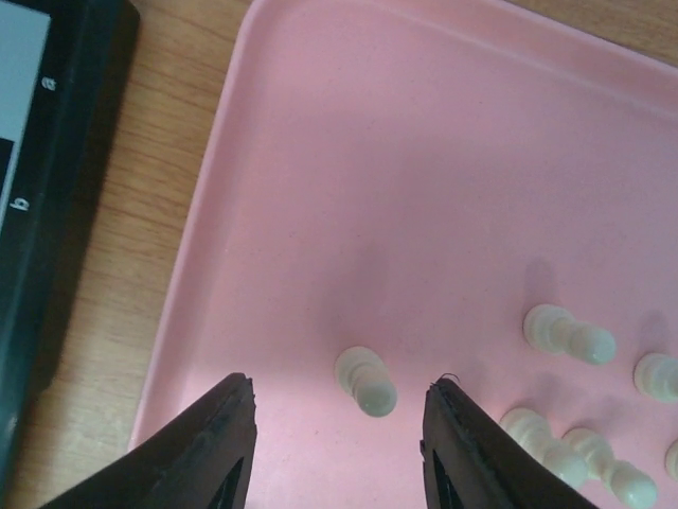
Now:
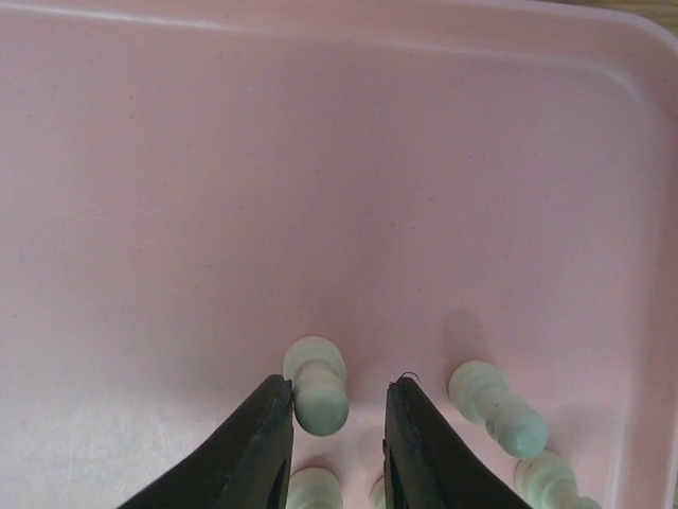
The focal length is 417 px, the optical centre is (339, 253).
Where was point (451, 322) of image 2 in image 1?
[647, 320]
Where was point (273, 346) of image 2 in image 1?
[524, 305]
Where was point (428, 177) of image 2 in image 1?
[656, 210]
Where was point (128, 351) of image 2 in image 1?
[426, 283]
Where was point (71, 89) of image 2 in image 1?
[445, 88]
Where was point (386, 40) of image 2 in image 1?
[652, 108]
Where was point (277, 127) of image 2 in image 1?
[567, 149]
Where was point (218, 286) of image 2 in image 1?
[500, 251]
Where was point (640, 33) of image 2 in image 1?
out of view
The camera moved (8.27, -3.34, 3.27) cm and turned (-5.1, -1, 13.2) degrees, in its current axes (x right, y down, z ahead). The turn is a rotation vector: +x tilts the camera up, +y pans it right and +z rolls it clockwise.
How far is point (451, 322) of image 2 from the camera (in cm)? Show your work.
Match in image 1: (647, 320)
Lens distortion: small
Corrected for the turn = (647, 320) rotated by (5.1, 1, -13.2) degrees = (660, 210)
Disparity in x = 660 - 451 = 209 px
Pixels from centre = 660 - 339 = 321 px
Depth = (focal length · move right - pixels from centre · move ahead) / disparity = (417 · 8.27 - 321 · 3.27) / 209 = (3448.59 - 1049.67) / 209 = 2398.92 / 209 = 11.5 cm
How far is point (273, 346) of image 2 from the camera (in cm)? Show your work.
Match in image 1: (524, 305)
Lens distortion: small
Corrected for the turn = (524, 305) rotated by (5.1, 1, -13.2) degrees = (535, 224)
Disparity in x = 535 - 273 = 262 px
Pixels from centre = 535 - 339 = 196 px
Depth = (focal length · move right - pixels from centre · move ahead) / disparity = (417 · 8.27 - 196 · 3.27) / 262 = (3448.59 - 640.92) / 262 = 2807.67 / 262 = 10.7 cm
